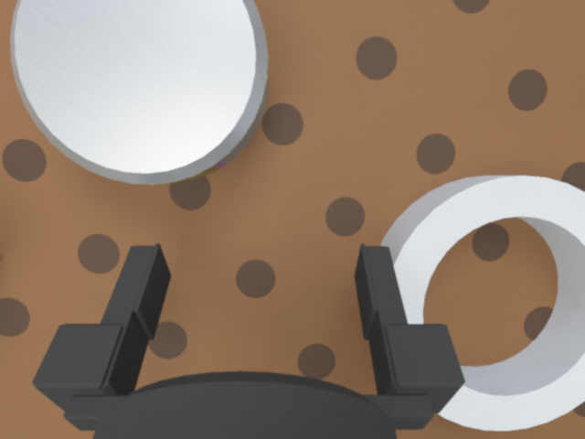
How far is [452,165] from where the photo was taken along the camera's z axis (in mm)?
167

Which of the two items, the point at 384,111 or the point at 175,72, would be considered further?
the point at 384,111

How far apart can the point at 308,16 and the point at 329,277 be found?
11.3 cm

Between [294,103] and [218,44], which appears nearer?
[218,44]

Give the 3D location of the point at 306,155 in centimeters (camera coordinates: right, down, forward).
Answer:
(0.6, -2.8, 16.3)

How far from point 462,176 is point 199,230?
120 mm

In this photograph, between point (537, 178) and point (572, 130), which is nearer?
point (537, 178)

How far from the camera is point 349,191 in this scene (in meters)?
0.166

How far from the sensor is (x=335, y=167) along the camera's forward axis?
16.5cm

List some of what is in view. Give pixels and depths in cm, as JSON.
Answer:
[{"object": "can", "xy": [143, 82], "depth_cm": 12.3}]

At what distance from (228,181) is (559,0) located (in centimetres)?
16.4

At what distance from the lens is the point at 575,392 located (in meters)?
0.158

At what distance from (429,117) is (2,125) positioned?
0.181 metres

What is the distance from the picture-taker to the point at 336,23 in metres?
0.157

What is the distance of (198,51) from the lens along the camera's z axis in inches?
4.82

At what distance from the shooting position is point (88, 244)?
0.162 metres

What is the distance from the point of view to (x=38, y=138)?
0.156 meters

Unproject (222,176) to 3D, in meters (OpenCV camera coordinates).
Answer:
(-0.031, -0.019, 0.162)
